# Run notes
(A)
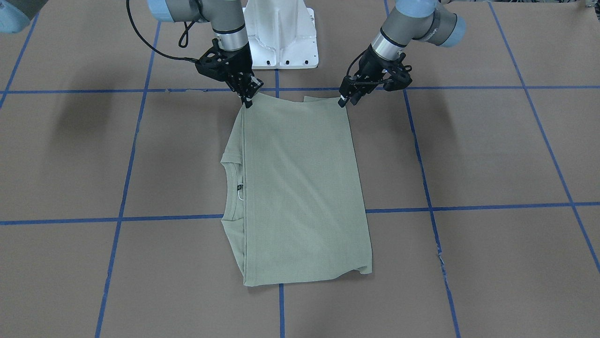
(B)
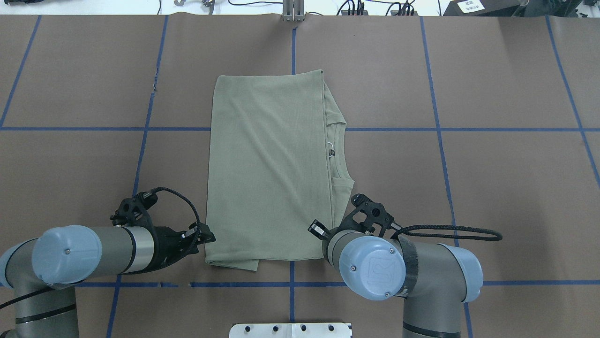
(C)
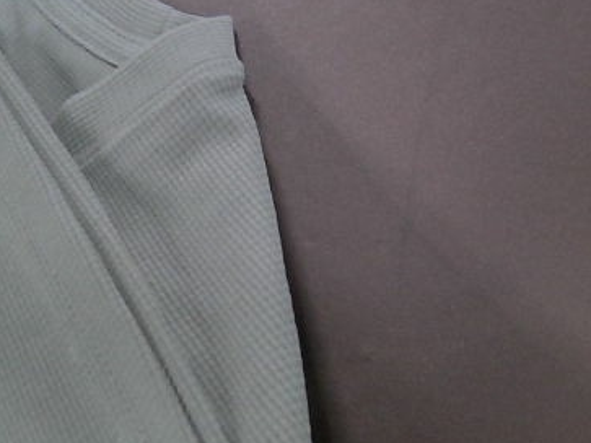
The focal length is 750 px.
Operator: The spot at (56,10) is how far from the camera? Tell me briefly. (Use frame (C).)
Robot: The spot at (56,10) sits about 23.5 centimeters away.
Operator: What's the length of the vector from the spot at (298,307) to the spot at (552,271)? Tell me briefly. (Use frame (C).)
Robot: Estimated: 6.7 centimeters.
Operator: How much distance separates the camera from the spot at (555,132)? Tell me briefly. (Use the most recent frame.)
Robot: It's roughly 20.9 centimeters from the lens.
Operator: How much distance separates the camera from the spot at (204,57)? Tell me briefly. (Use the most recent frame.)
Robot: It's about 22.3 centimeters away.
